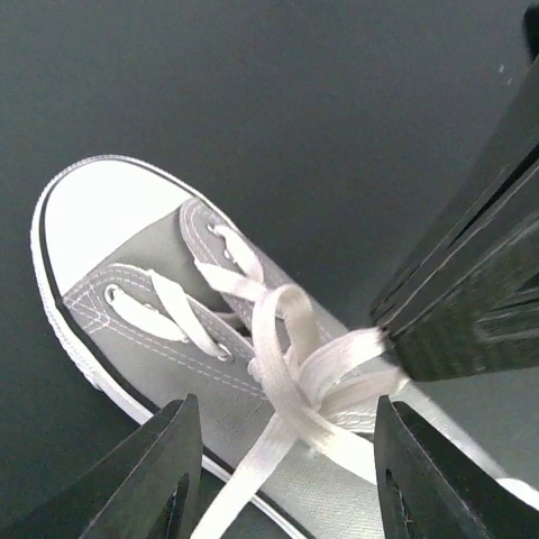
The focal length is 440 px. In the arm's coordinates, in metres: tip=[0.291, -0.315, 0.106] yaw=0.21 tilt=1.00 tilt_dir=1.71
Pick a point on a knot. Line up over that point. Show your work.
Knot: at (312, 376)
Going straight down, the gripper lands at: (270, 461)
Error right in the picture ≈ 0.007 m
Error up in the picture ≈ 0.016 m
Picture right, in the arm's axes = (cos(yaw), sin(yaw)) = (cos(0.21), sin(0.21)) = (0.978, 0.208)
Picture up, in the arm's axes = (-sin(yaw), cos(yaw)) = (-0.208, 0.978)
Move = error right × picture right + error up × picture up = 0.007 × (0.978, 0.208) + 0.016 × (-0.208, 0.978) = (0.004, 0.017) m
Target = tip + move = (0.291, -0.315) + (0.004, 0.017) = (0.295, -0.298) m
Length of the move = √(0.004² + 0.017²) = 0.017 m
Lined up to begin with (within 0.02 m)? 0.017 < 0.02, so yes
